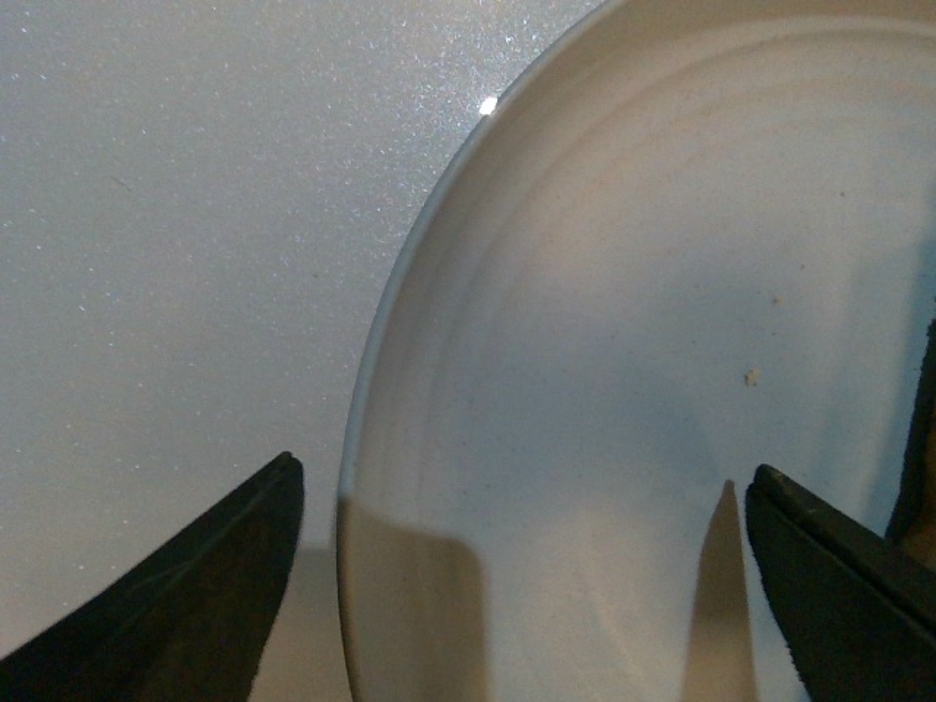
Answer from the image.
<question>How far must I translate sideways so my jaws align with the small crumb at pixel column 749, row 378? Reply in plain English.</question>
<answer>Approximately 4.3 cm to the right.</answer>
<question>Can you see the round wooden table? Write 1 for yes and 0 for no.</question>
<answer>0</answer>
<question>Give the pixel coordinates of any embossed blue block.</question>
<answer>The camera can't see the embossed blue block from here.</answer>
